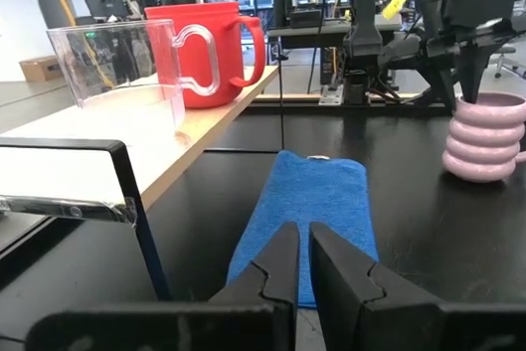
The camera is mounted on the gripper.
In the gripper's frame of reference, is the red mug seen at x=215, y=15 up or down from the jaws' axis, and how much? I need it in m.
The up/down move of the end effector in its own frame that lines it up with the red mug seen at x=215, y=15 is 0.097 meters up.
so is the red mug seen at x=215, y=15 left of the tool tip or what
Yes
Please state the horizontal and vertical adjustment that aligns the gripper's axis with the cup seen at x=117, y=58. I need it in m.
The in-plane displacement from the gripper axis to the cup seen at x=117, y=58 amounts to 0.099 meters left and 0.060 meters up.
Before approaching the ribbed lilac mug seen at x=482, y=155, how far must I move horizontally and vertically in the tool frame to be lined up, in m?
The gripper should go 0.255 meters right and 0.051 meters down.
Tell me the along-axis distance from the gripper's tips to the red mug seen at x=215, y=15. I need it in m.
That'd be 0.219 meters.
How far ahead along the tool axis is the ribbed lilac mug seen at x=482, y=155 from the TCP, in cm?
Around 29.9 centimeters forward.
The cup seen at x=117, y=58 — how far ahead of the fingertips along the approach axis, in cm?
Still 9.8 centimeters.
